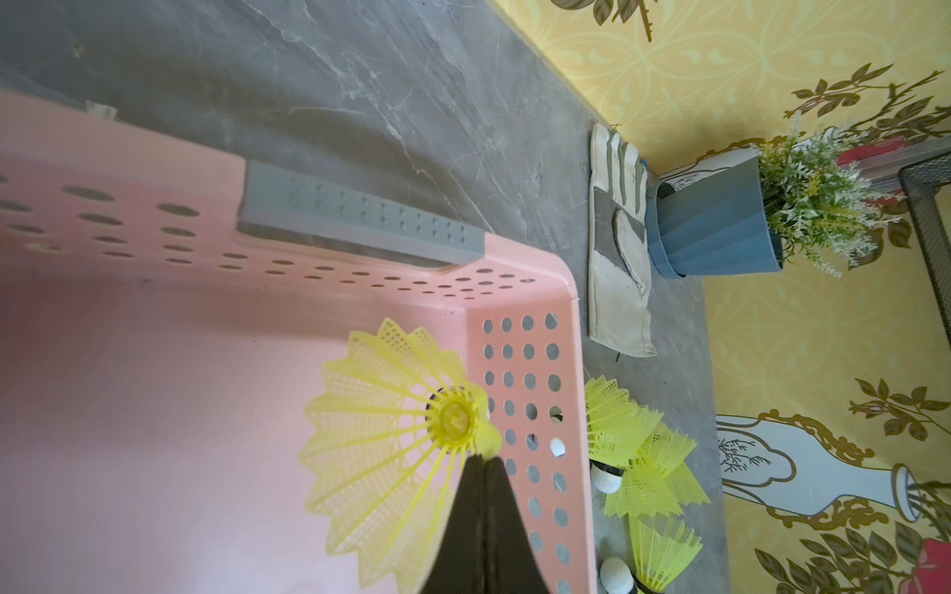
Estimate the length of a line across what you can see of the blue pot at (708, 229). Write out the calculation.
Real size ≈ 11.8 cm
Edges: (696, 181), (722, 274)
Size in the image = √((722 - 696)² + (274 - 181)²) = 97 px
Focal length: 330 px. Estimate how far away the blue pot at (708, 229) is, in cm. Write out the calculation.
Distance from the camera = focal length × real size / size in the image = 330 × 11.8 / 97 = 40.1 cm
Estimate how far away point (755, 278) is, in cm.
61.0
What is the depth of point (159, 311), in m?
0.125
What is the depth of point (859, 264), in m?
0.516
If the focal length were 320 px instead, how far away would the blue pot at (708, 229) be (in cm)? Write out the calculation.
Distance from the camera = focal length × real size / size in the image = 320 × 11.8 / 97 = 38.9 cm
